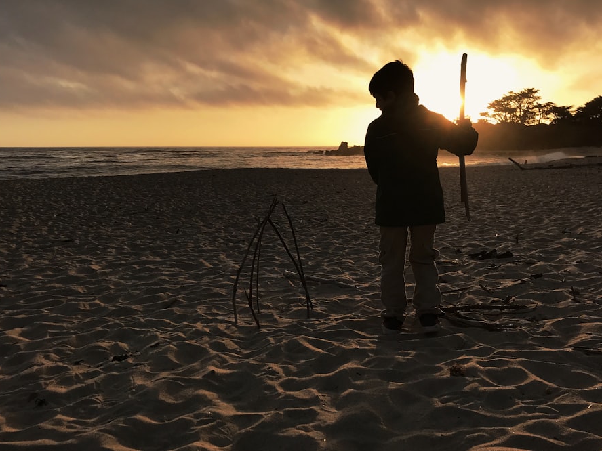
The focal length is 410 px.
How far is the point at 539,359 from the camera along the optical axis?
3139 millimetres

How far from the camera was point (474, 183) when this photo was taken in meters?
18.4

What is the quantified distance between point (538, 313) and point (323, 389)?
2.54 meters

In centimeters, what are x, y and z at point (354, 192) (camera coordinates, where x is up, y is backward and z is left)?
(130, -1633, -210)

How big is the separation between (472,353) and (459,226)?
6.02m

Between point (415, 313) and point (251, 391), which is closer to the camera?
point (251, 391)

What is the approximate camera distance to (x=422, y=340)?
11.8 feet

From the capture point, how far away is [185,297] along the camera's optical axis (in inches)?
199

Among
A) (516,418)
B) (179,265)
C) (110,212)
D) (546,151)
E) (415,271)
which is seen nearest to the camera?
(516,418)

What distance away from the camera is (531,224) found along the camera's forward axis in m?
8.59

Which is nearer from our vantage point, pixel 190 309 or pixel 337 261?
pixel 190 309

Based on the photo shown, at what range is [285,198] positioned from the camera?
14.9 m

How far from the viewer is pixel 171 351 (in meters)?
3.56

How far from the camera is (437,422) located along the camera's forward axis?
7.89ft

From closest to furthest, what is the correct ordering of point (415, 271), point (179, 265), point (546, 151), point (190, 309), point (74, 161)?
point (415, 271)
point (190, 309)
point (179, 265)
point (74, 161)
point (546, 151)

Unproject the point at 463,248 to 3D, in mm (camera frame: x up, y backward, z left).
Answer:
(-386, -7055, -2762)

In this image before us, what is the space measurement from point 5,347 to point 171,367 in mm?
1651

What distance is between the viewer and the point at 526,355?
3.21 m

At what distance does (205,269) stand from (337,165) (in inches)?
1370

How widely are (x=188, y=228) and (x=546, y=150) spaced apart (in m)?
62.9

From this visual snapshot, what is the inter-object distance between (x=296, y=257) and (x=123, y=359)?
377cm

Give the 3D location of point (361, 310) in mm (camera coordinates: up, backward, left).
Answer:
(-925, -4499, -660)

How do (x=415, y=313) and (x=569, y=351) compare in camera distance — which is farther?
(x=415, y=313)
